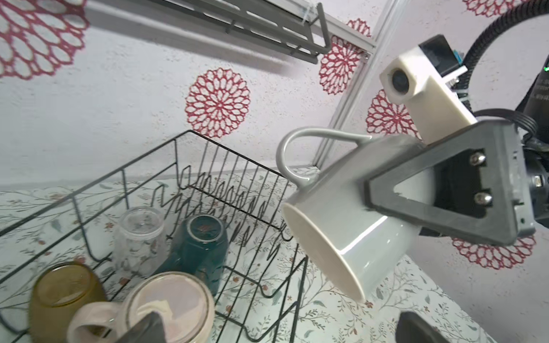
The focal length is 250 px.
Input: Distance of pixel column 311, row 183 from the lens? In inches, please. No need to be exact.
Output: About 6 in
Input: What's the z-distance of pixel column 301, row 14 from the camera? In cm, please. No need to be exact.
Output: About 55 cm
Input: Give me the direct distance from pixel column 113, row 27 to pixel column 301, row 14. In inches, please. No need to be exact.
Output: About 14 in
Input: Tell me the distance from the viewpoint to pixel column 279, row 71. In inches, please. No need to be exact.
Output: About 25 in
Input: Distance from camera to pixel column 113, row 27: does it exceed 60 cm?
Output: No
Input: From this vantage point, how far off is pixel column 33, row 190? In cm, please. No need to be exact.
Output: About 46 cm
